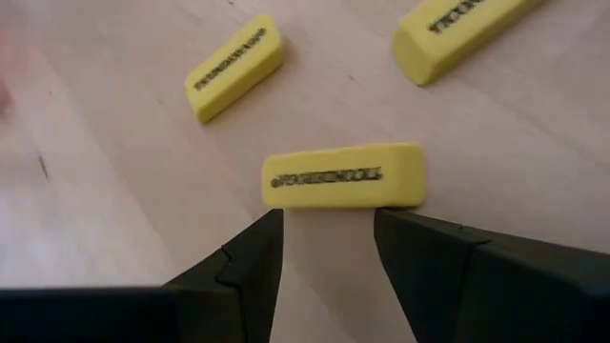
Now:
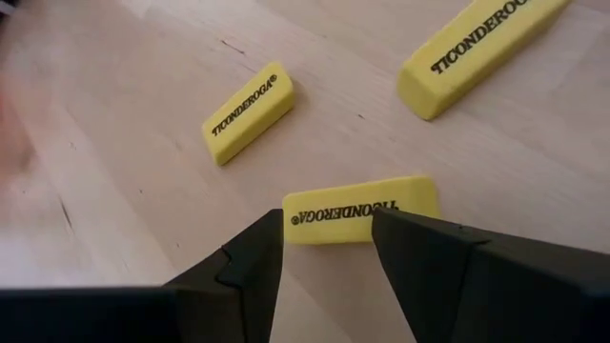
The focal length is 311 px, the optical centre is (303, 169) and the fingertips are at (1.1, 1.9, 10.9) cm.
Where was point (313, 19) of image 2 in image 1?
out of view
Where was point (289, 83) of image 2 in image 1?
[278, 38]
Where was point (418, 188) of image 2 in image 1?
[405, 156]
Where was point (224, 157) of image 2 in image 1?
[207, 114]
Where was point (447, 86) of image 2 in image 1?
[444, 49]
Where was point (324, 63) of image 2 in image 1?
[317, 18]
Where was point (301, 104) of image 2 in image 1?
[290, 61]
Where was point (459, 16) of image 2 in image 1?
out of view
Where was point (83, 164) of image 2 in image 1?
[61, 115]
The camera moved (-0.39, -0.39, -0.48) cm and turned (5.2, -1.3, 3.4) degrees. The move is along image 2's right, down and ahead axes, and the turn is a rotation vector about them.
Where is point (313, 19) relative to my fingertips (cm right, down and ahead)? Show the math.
Same point in image 1: out of view, so can't triangulate
Depth ≈ 14.8 cm
Right of the camera = (x - centre x) · depth / focal length = (313 - 303) · 14.8 / 311 = 0.5 cm
Down from the camera = (y - centre y) · depth / focal length = (19 - 169) · 14.8 / 311 = -7.1 cm
Offset = (right, down, depth) - fingertips = (0.5, -7.1, 14.8) - (1.1, 1.9, 10.9) = (-0.6, -9.0, 3.9) cm
Between the fingers? no
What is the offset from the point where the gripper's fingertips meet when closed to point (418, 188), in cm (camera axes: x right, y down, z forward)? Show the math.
Same point in image 1: (405, 156)
Lens distortion: small
With the camera's turn undone = (405, 156) rotated by (-5.2, 1.3, -3.4) degrees = (413, 178)
Parallax in y = 178 - 188 = -10 px
Pixels from centre = 178 - 169 = 9 px
Depth = (focal length · move down - pixels from centre · move ahead) / parallax = (311 · (-0.39) - 9 · (-0.48)) / (-10) = (-121.29 - (-4.32)) / (-10) = -116.97 / (-10) = 11.7 cm
Right of the camera = (x - centre x) · depth / focal length = (418 - 303) · 11.7 / 311 = 4.3 cm
Down from the camera = (y - centre y) · depth / focal length = (188 - 169) · 11.7 / 311 = 0.7 cm
Offset = (right, down, depth) - fingertips = (4.3, 0.7, 11.7) - (1.1, 1.9, 10.9) = (3.2, -1.2, 0.8) cm
Between the fingers? maybe
